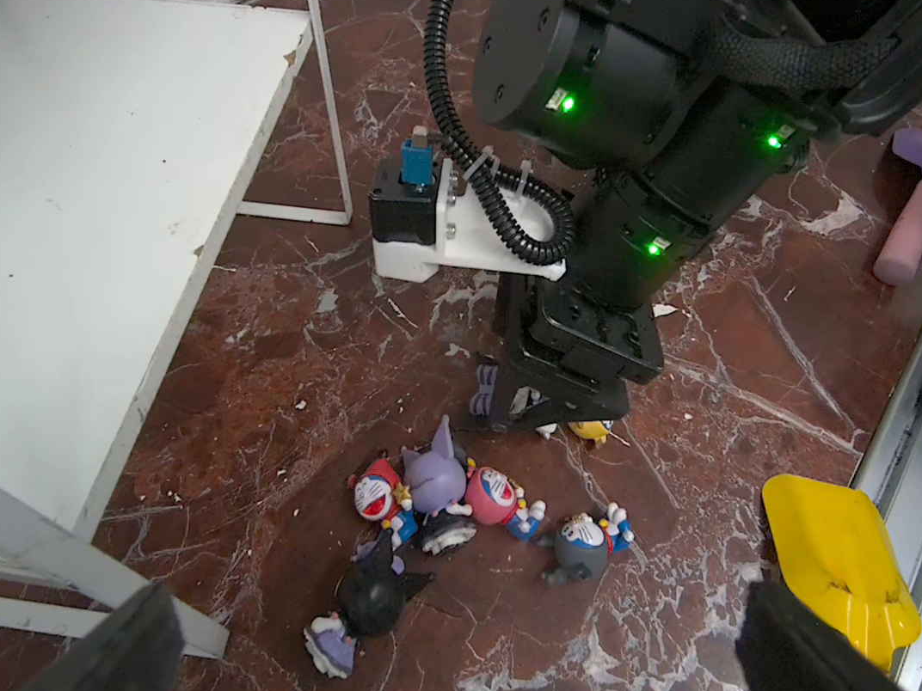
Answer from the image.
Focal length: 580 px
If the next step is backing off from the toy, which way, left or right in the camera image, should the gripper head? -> right
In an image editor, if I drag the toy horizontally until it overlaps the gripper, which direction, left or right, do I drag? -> right
